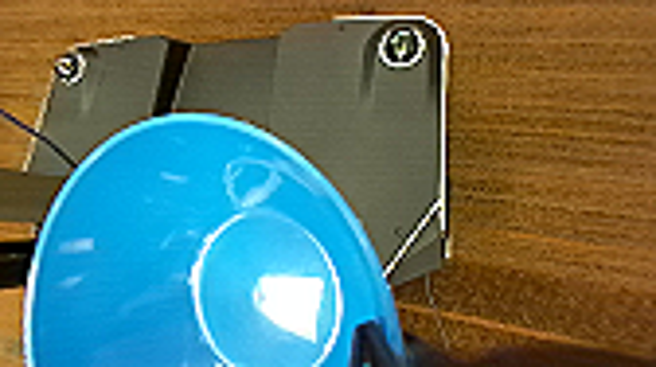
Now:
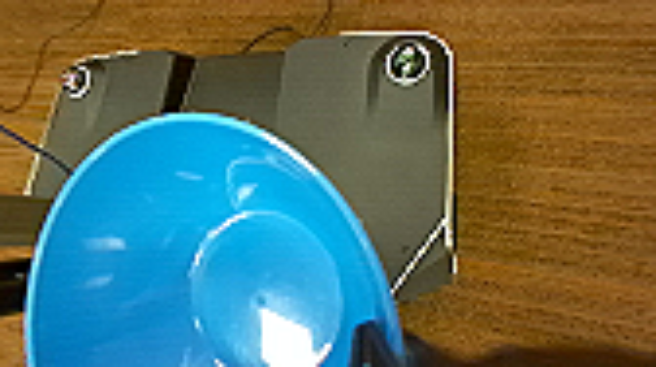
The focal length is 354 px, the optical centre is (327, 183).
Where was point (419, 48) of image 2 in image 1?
[415, 33]
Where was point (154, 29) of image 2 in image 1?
[144, 11]
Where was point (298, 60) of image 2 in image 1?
[294, 45]
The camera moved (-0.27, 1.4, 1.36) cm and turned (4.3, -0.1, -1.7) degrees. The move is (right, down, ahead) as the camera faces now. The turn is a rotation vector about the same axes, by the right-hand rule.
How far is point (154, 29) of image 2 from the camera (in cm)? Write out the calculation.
Same point in image 1: (144, 11)
Lens distortion: small
Without the rotation = (144, 11) rotated by (-4.3, 0.1, 1.7) degrees = (155, 38)
Shift in y = 38 - 29 = 9 px, too small to triangulate
Estimated depth ≈ 75.8 cm
